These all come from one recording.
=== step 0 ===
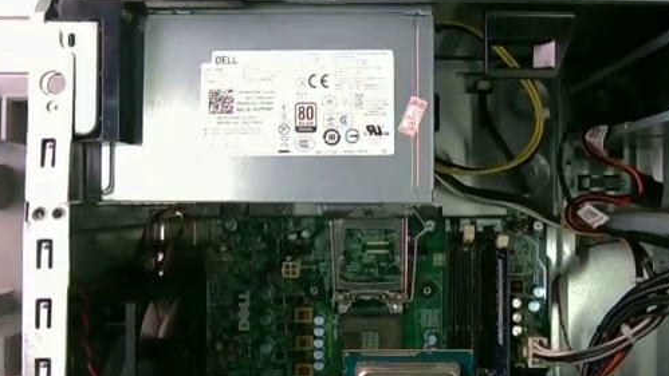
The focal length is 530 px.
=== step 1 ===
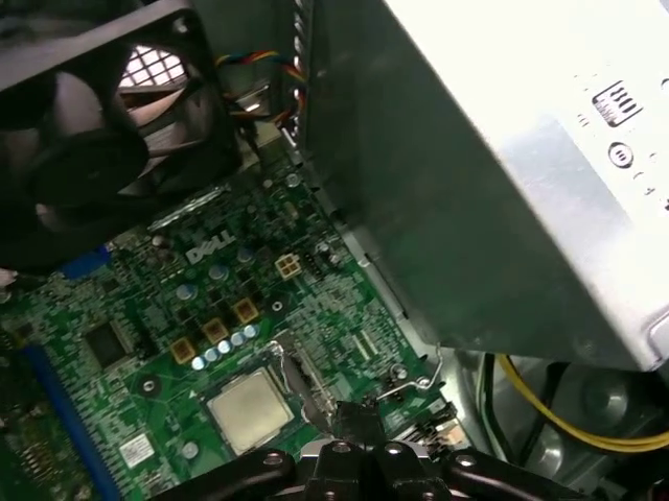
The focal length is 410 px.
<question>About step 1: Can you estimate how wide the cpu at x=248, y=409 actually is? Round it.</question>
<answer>3 centimeters.</answer>
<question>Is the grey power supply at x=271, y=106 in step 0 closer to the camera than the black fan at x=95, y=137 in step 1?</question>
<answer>No.</answer>
